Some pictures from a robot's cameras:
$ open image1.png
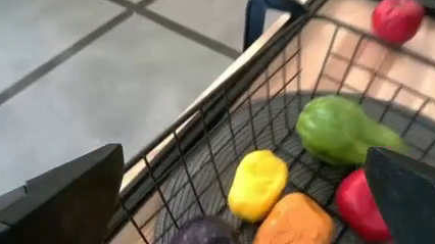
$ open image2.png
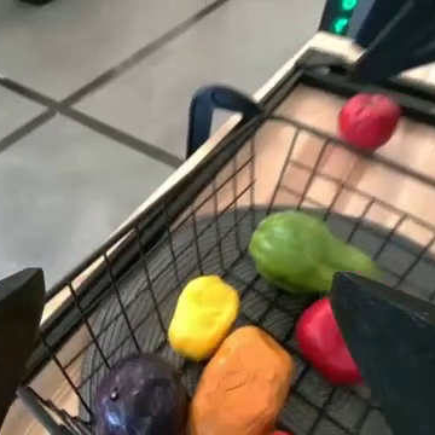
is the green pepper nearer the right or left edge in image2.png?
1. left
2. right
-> 2.
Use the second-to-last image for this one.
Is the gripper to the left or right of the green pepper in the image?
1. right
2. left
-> 2.
